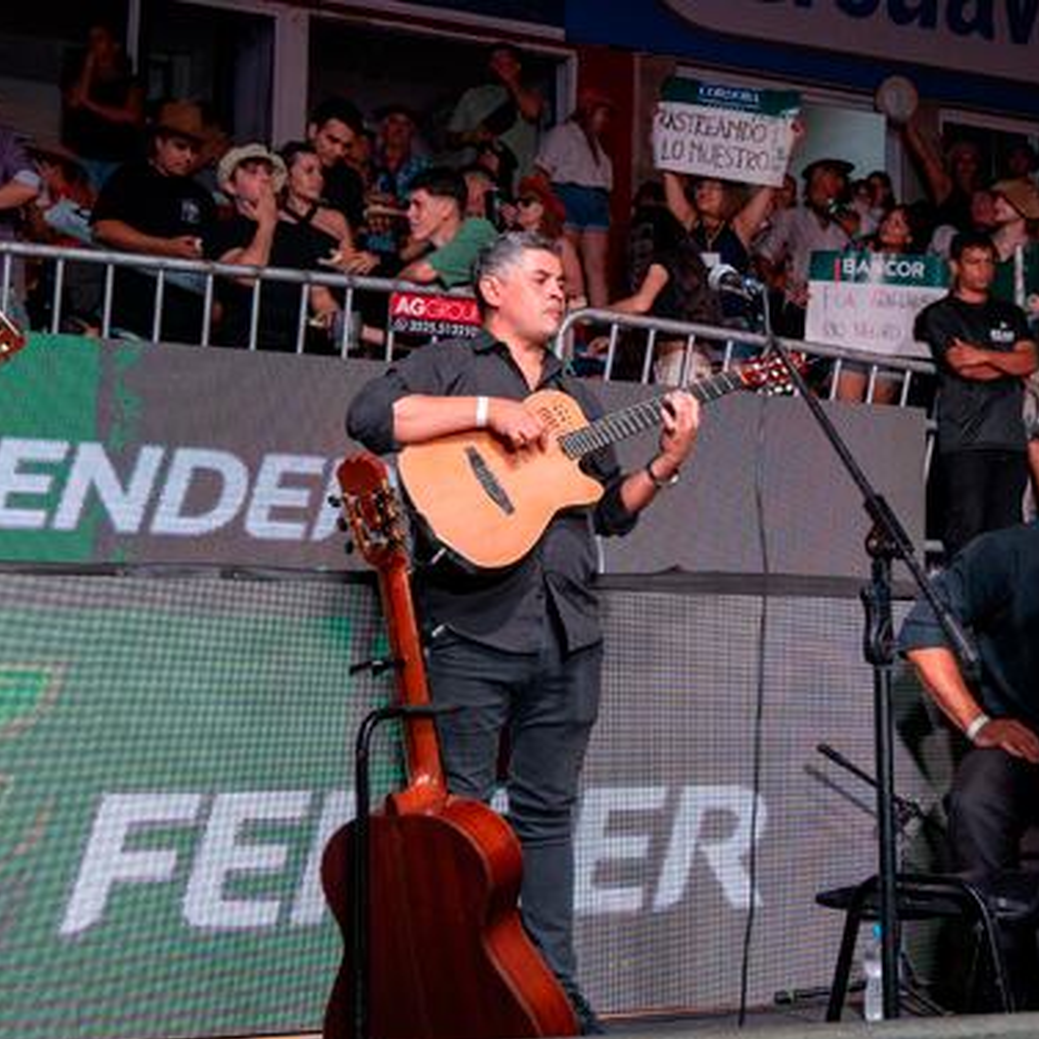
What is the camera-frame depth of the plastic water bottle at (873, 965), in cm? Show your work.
Edges: (872, 921), (872, 1022)
Physical span across the view ≈ 25.7 cm
Apparent span = 1022 - 921 = 101 px
Focal length ≈ 2010 px
Depth = focal length × physical span / apparent span = 2010 × 25.7 / 101 = 511.5 cm
